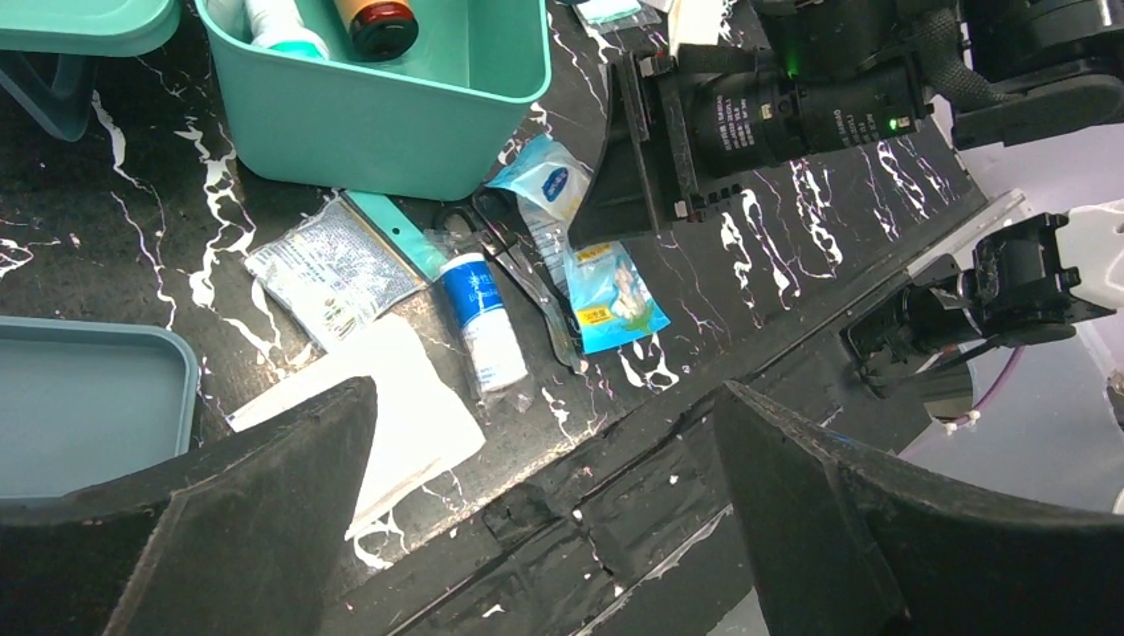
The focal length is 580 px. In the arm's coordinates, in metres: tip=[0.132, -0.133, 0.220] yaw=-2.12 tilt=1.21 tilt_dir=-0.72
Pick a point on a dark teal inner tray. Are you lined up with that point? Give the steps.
Dark teal inner tray: pixel (100, 380)
Where the gripper would land if it went straight down: (405, 447)
Offset right in the picture ≈ -0.150 m
Offset up in the picture ≈ 0.027 m
Picture right, in the arm's axes = (cos(yaw), sin(yaw)) = (cos(-2.12), sin(-2.12)) = (-0.522, -0.853)
Picture up, in the arm's axes = (-sin(yaw), cos(yaw)) = (0.853, -0.522)
Move = offset right × picture right + offset up × picture up = -0.150 × (-0.522, -0.853) + 0.027 × (0.853, -0.522) = (0.101, 0.114) m
Target = tip + move = (0.132, -0.133) + (0.101, 0.114) = (0.233, -0.019) m
Length of the move = √(0.101² + 0.114²) = 0.152 m
Lined up (within 0.02 m)? 0.152 ≥ 0.02, so no
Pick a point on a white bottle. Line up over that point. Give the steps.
White bottle: pixel (279, 29)
Where the gripper would land if it went straight down: (405, 447)
Offset right in the picture ≈ -0.093 m
Offset up in the picture ≈ 0.227 m
Picture right, in the arm's axes = (cos(yaw), sin(yaw)) = (cos(-2.12), sin(-2.12)) = (-0.522, -0.853)
Picture up, in the arm's axes = (-sin(yaw), cos(yaw)) = (0.853, -0.522)
Move = offset right × picture right + offset up × picture up = -0.093 × (-0.522, -0.853) + 0.227 × (0.853, -0.522) = (0.242, -0.039) m
Target = tip + move = (0.132, -0.133) + (0.242, -0.039) = (0.374, -0.172) m
Length of the move = √(0.242² + (-0.039)²) = 0.245 m
Already lined up (within 0.02 m)? 0.245 ≥ 0.02, so no
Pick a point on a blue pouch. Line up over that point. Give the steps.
Blue pouch: pixel (618, 314)
Where the gripper would land if it went straight down: (405, 447)
Offset right in the picture ≈ 0.133 m
Offset up in the picture ≈ 0.091 m
Picture right, in the arm's axes = (cos(yaw), sin(yaw)) = (cos(-2.12), sin(-2.12)) = (-0.522, -0.853)
Picture up, in the arm's axes = (-sin(yaw), cos(yaw)) = (0.853, -0.522)
Move = offset right × picture right + offset up × picture up = 0.133 × (-0.522, -0.853) + 0.091 × (0.853, -0.522) = (0.008, -0.161) m
Target = tip + move = (0.132, -0.133) + (0.008, -0.161) = (0.140, -0.294) m
Length of the move = √(0.008² + (-0.161)²) = 0.161 m
Already lined up (within 0.02 m)? 0.161 ≥ 0.02, so no
